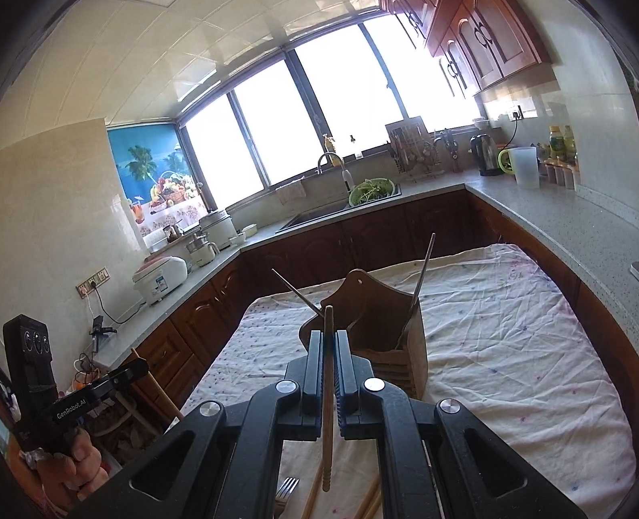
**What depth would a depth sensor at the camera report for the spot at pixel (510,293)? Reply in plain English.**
Its depth is about 37.6 cm.

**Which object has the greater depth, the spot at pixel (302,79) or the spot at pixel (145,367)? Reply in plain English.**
It would be the spot at pixel (302,79).

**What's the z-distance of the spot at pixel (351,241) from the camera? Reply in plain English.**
I'd estimate 138.1 cm.

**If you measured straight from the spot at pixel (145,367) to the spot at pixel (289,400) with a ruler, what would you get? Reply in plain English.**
They're about 19.6 cm apart.

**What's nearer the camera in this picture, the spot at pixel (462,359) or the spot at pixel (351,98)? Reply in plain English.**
The spot at pixel (462,359) is closer to the camera.

